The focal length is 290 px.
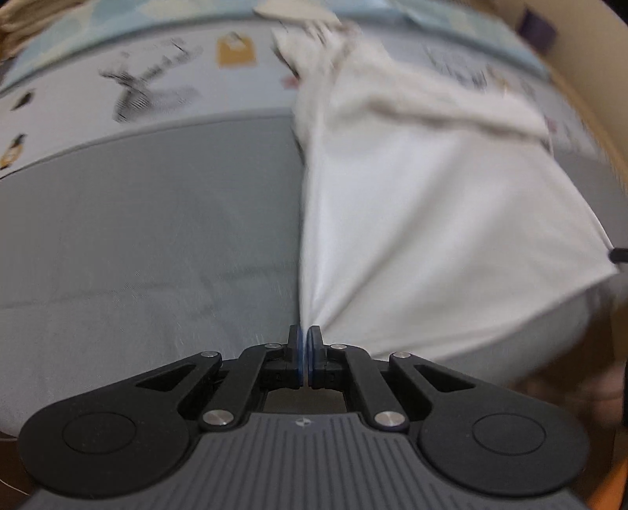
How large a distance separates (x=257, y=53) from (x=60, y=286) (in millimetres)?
459

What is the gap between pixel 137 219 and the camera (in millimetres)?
263

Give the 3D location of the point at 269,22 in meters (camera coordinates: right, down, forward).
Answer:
(-0.080, -0.521, 0.470)

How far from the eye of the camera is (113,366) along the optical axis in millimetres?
205

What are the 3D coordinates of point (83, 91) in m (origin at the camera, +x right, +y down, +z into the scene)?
(-0.391, -0.303, 0.332)

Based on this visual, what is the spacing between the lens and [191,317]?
0.767 feet

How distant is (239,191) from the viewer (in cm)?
29.0

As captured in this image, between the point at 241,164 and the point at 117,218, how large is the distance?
0.147m

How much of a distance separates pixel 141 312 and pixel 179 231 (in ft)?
0.282

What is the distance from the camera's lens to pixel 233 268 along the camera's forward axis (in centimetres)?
25.7

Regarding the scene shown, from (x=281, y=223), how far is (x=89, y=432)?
0.823 feet

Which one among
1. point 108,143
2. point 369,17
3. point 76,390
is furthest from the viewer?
point 369,17

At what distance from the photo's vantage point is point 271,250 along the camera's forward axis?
0.269 metres

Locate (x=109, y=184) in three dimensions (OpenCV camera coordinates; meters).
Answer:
(-0.225, -0.091, 0.273)

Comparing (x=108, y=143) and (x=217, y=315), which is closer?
(x=217, y=315)

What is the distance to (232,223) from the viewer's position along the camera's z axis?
0.275 metres

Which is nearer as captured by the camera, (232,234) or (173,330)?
(173,330)

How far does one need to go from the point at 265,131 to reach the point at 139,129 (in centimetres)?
17.0

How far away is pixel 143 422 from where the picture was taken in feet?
0.173

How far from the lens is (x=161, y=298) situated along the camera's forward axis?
23.7 centimetres

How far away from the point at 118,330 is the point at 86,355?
0.146 feet

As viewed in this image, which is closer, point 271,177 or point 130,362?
point 130,362

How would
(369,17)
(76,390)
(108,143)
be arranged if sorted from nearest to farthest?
(76,390) < (108,143) < (369,17)
